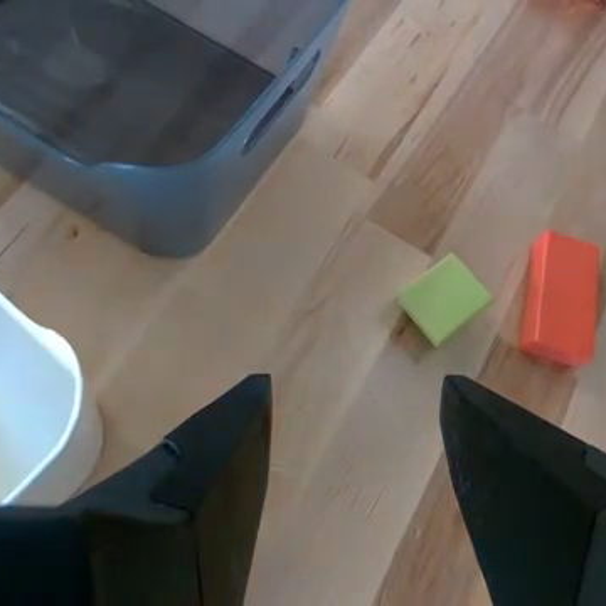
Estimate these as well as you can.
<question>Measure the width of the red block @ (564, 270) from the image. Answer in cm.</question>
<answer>3.2 cm.</answer>
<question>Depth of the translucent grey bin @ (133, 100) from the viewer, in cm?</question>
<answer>27.6 cm.</answer>
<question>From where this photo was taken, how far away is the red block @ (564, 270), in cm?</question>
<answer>26.2 cm.</answer>
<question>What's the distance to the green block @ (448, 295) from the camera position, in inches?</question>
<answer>9.6 in.</answer>
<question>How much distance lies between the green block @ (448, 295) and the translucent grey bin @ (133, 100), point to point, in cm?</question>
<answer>18.5 cm.</answer>
